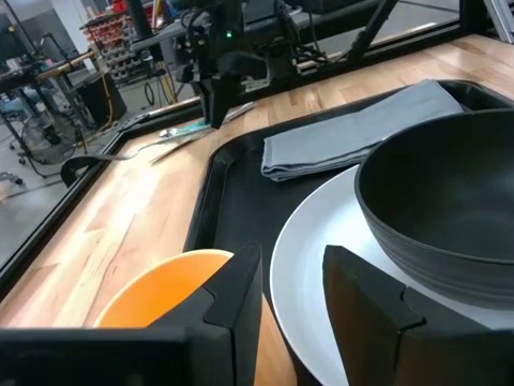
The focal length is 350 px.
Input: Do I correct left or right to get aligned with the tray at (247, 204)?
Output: left
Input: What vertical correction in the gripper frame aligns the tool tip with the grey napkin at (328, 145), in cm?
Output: down 3.0 cm
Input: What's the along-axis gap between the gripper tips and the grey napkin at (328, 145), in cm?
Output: roughly 31.9 cm
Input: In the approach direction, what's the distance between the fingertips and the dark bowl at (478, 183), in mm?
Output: roughly 154 mm
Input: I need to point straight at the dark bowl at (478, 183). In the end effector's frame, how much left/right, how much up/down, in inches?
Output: right 6.1 in, down 1.0 in
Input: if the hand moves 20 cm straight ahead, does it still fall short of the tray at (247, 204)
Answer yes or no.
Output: yes
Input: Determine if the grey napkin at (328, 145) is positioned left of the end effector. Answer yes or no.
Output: no
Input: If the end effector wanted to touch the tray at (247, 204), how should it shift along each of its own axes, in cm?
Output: left 2.6 cm, down 8.5 cm, forward 26.4 cm
